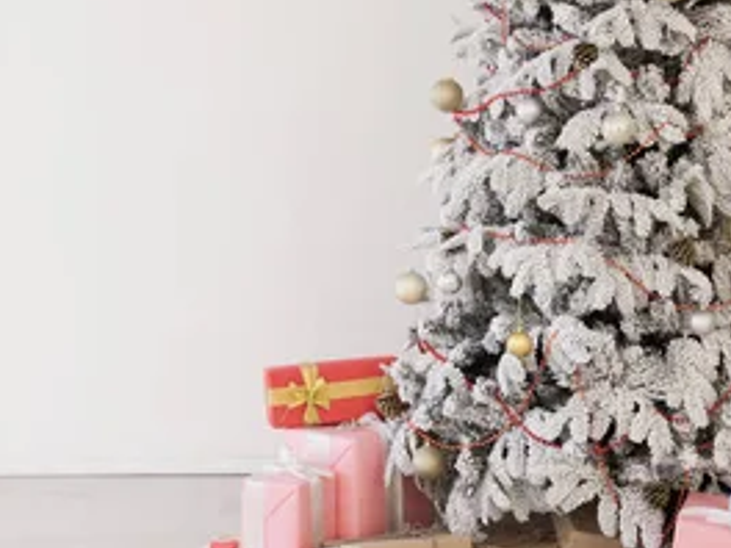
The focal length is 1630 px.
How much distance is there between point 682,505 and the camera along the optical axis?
2919 millimetres

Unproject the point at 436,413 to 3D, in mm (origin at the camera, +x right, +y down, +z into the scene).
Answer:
(127, 253, 3005)

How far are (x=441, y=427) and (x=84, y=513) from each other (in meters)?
0.94

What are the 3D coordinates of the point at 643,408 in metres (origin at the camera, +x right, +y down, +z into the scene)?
(0.47, 0.23, 2.86)

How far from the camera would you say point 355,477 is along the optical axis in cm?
312

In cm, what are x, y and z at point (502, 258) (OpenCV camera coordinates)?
(24, -3, 295)

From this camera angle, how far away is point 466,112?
3077 mm

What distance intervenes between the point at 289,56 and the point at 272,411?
3.17 ft

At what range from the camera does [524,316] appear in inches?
118

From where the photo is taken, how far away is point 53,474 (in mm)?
3863

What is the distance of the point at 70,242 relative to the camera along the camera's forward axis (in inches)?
151

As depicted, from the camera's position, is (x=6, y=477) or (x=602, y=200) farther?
(x=6, y=477)

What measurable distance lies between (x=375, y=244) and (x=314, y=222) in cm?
15

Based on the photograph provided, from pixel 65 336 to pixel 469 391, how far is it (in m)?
1.25

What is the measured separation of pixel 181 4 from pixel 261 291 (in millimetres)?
700

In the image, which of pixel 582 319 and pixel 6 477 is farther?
pixel 6 477

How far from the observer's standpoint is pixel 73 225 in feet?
12.5

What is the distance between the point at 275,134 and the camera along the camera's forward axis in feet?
12.5

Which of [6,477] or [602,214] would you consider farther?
[6,477]

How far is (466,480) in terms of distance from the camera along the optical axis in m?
2.97

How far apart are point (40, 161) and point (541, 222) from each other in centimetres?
135
